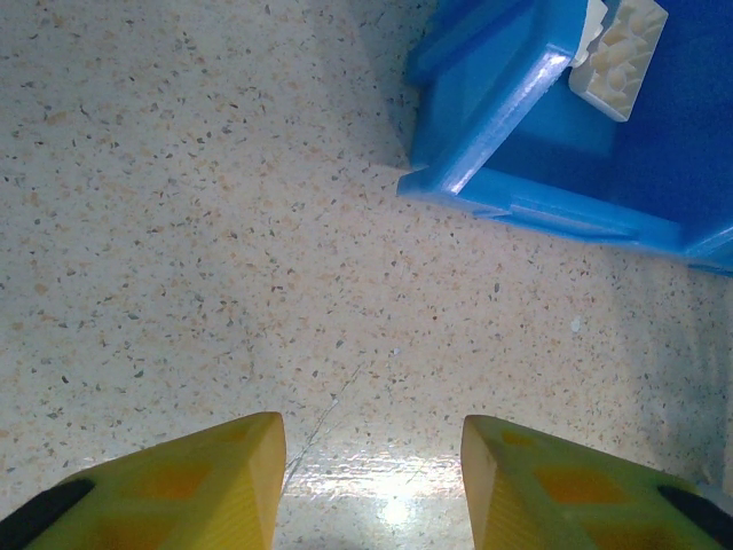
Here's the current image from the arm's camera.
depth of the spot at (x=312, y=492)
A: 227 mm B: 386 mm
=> A
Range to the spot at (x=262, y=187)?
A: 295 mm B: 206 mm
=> B
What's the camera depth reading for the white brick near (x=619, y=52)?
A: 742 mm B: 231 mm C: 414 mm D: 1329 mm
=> B
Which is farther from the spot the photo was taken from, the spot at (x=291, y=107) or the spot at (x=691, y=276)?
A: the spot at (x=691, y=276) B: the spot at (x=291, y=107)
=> A
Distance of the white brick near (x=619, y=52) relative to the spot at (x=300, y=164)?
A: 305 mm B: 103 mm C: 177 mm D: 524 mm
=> C
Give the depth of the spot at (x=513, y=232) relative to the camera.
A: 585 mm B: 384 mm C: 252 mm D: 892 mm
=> C
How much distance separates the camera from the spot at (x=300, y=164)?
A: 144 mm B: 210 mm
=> B
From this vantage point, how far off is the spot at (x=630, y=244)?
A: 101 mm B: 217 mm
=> B
